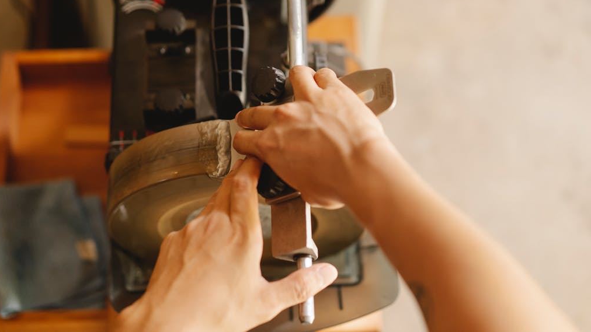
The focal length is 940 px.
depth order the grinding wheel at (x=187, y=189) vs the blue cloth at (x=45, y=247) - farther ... blue cloth
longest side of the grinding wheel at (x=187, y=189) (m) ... 0.22
